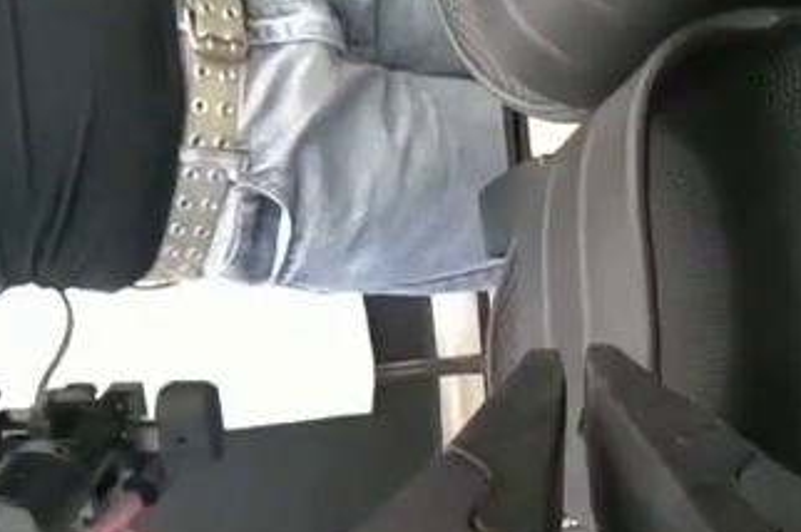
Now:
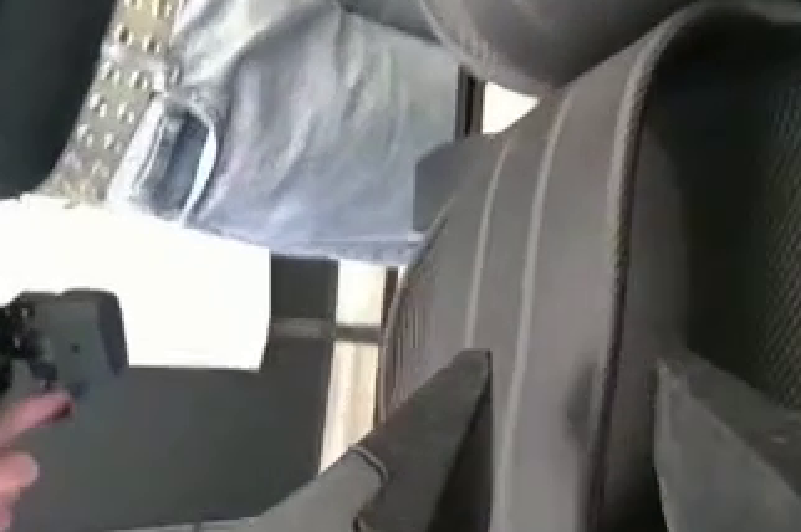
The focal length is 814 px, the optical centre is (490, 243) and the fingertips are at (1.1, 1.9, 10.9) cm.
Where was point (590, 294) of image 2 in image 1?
[630, 295]
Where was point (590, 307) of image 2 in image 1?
[632, 306]
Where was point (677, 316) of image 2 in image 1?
[716, 300]
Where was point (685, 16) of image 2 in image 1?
[670, 43]
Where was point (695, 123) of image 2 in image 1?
[710, 120]
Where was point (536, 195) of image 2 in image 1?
[579, 214]
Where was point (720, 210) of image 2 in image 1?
[741, 199]
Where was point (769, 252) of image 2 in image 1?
[793, 226]
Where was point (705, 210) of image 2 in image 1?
[728, 201]
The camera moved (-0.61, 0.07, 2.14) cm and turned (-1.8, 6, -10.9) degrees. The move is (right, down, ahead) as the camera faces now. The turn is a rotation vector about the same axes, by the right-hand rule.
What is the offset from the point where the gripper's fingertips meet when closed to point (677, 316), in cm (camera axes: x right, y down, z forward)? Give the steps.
Same point in image 1: (716, 300)
Lens distortion: small
Without the rotation = (716, 300) rotated by (1.8, -6, 10.9) degrees = (615, 306)
Shift in x = 615 - 677 = -62 px
Pixels from centre = 615 - 490 = 125 px
Depth = (focal length * move right - pixels from centre * move ahead) / shift = (814 * (-0.61) - 125 * 2.14) / (-62) = (-496.54 - 267.5) / (-62) = -764.04 / (-62) = 12.3 cm
Right of the camera = (x - centre x) * depth / focal length = (677 - 490) * 12.3 / 814 = 2.8 cm
Down from the camera = (y - centre y) * depth / focal length = (316 - 243) * 12.3 / 814 = 1.1 cm
From the fingertips = (right, down, depth) - fingertips = (2.8, 1.1, 12.3) - (1.1, 1.9, 10.9) = (1.7, -0.8, 1.4) cm
If I closed now, would that point be between the fingertips? no
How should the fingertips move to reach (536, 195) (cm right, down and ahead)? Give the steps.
Same point in image 1: (579, 214)
Lens distortion: small
Without the rotation = (579, 214) rotated by (1.8, -6, 10.9) degrees = (500, 198)
Shift in x = 500 - 536 = -36 px
Pixels from centre = 500 - 490 = 10 px
Depth = (focal length * move right - pixels from centre * move ahead) / shift = (814 * (-0.61) - 10 * 2.14) / (-36) = (-496.54 - 21.4) / (-36) = -517.94 / (-36) = 14.4 cm
Right of the camera = (x - centre x) * depth / focal length = (536 - 490) * 14.4 / 814 = 0.8 cm
Down from the camera = (y - centre y) * depth / focal length = (195 - 243) * 14.4 / 814 = -0.8 cm
From the fingertips = (right, down, depth) - fingertips = (0.8, -0.8, 14.4) - (1.1, 1.9, 10.9) = (-0.3, -2.7, 3.5) cm
If I closed now, would that point be between the fingertips? no
